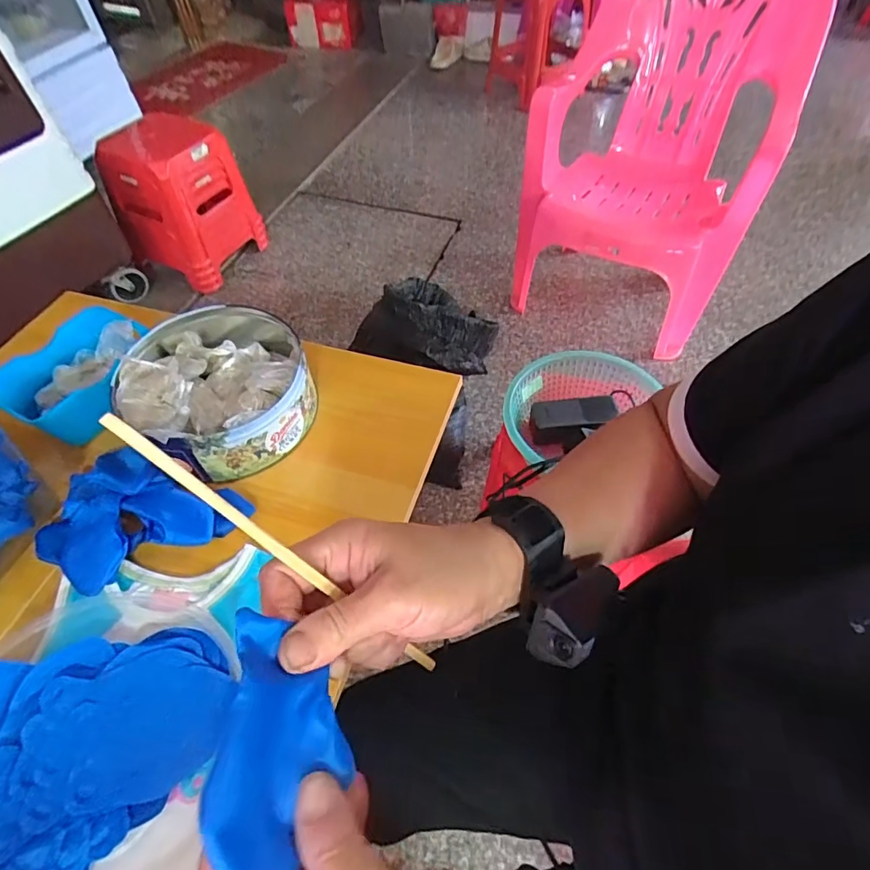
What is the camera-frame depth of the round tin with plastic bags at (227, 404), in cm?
53.7
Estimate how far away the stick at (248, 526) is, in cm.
24.2
